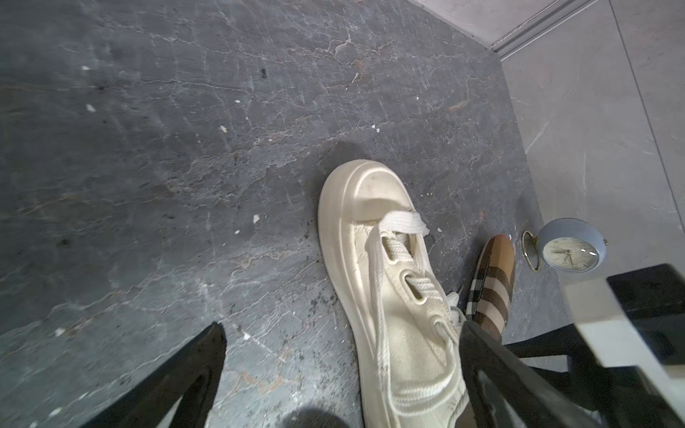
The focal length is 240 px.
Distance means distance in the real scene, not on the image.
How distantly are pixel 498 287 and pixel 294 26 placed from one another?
1.194 feet

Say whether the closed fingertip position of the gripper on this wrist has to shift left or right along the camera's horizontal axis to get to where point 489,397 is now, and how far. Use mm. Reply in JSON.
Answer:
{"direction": "right", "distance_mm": 48}

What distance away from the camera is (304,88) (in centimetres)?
23.4

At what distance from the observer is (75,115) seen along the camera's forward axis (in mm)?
139

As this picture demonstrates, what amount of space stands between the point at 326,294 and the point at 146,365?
0.123m

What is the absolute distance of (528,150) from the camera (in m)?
0.597

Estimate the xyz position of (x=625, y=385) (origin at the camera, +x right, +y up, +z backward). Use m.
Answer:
(0.172, -0.103, -0.145)

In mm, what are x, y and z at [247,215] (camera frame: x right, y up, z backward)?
(-72, -8, -182)

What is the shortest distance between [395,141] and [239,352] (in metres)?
0.254

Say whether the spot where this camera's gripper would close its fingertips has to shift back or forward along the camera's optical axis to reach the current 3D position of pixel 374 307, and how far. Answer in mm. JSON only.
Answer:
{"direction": "forward", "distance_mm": 79}

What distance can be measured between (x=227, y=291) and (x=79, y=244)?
82 mm

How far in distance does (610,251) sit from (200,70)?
30.27 inches

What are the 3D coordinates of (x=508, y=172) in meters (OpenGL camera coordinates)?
(0.331, 0.058, -0.475)

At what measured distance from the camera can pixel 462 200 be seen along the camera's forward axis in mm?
359

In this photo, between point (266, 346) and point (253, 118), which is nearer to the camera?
point (266, 346)

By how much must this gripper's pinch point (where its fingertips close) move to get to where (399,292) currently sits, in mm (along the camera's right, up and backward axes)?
(41, -9, -78)

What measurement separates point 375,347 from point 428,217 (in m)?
0.175

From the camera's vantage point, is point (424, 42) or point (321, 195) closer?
point (321, 195)

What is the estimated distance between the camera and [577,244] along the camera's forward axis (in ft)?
1.310

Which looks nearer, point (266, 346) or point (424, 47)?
point (266, 346)

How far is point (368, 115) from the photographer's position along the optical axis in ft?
0.910

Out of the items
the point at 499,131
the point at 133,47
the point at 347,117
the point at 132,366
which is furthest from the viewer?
the point at 499,131

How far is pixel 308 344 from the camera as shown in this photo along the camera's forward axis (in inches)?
7.48

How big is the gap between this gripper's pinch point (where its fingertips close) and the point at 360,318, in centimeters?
9.9

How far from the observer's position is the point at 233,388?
0.158 metres

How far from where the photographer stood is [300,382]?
0.182m

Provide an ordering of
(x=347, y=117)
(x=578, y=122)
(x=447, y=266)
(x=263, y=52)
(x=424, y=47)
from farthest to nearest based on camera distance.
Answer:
(x=578, y=122), (x=424, y=47), (x=447, y=266), (x=347, y=117), (x=263, y=52)
